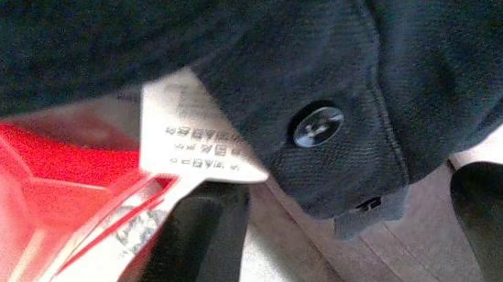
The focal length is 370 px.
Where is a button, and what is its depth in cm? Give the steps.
Location: (318, 127)
Opposite edges: (296, 144), (340, 110)
Apparent size = √((340 − 296)² + (144 − 110)²) = 56 px
Actual size ≈ 1.2 cm
Depth = focal length × actual size ÷ apparent size = 370 × 1.2 ÷ 56 = 7.9 cm
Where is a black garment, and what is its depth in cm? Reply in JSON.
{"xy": [426, 57], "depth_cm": 7.7}
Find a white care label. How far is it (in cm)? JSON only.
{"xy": [190, 142], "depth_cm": 8.0}
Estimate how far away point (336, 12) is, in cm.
6.4
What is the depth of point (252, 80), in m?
0.068
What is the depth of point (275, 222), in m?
0.700
